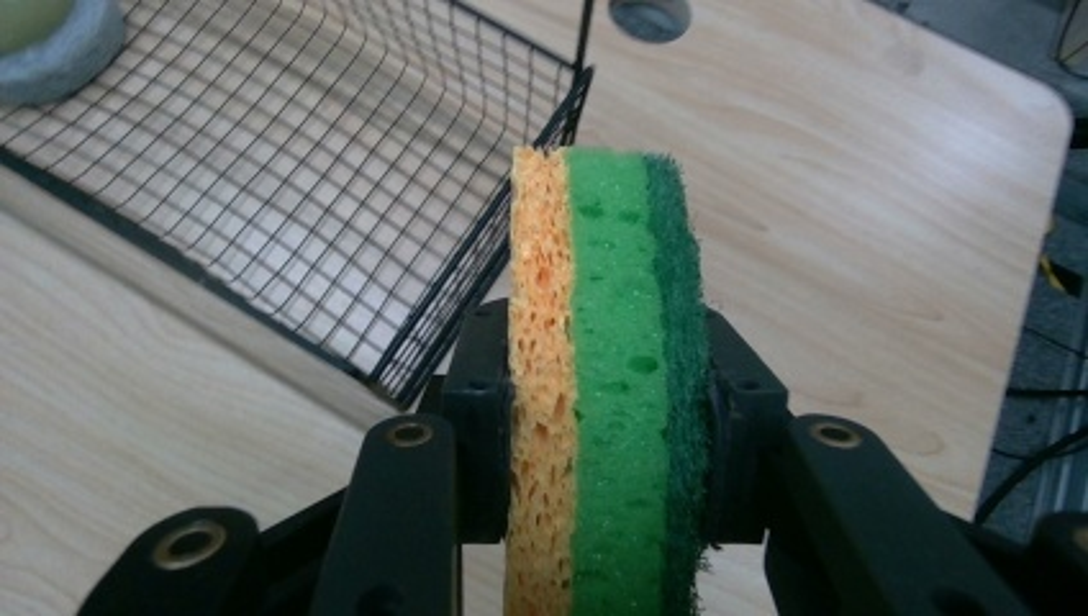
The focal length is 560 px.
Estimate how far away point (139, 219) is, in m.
0.256
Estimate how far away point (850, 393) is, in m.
0.261
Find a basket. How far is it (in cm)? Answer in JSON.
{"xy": [286, 142], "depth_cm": 27.6}
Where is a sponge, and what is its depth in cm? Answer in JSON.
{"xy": [606, 296], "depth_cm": 8.1}
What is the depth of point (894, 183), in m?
0.300
